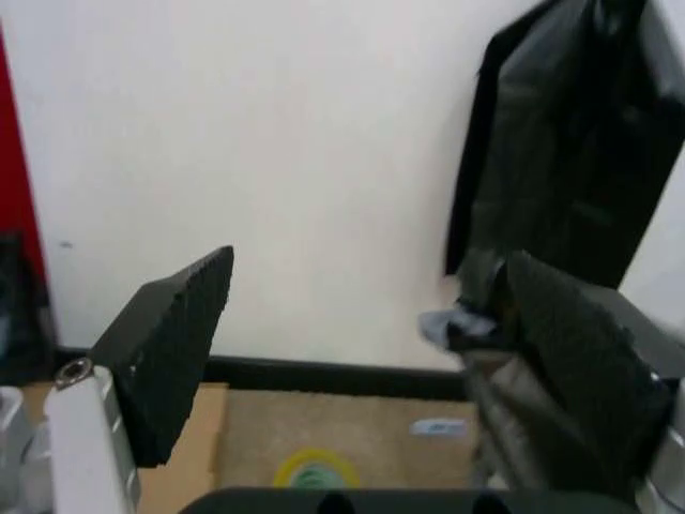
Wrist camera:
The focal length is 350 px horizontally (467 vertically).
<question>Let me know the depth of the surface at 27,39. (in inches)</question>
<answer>16.9 inches</answer>
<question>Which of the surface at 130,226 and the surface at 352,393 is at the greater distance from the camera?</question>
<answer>the surface at 352,393</answer>
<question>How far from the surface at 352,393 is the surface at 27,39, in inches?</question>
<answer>23.9 inches</answer>
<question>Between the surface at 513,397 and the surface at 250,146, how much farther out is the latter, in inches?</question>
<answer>7.6 inches</answer>
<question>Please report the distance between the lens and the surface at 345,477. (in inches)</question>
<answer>19.2 inches</answer>
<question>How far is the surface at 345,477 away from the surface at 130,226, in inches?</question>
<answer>16.5 inches</answer>
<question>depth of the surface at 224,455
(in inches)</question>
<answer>20.5 inches</answer>
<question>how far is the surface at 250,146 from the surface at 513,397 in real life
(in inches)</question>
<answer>15.8 inches</answer>
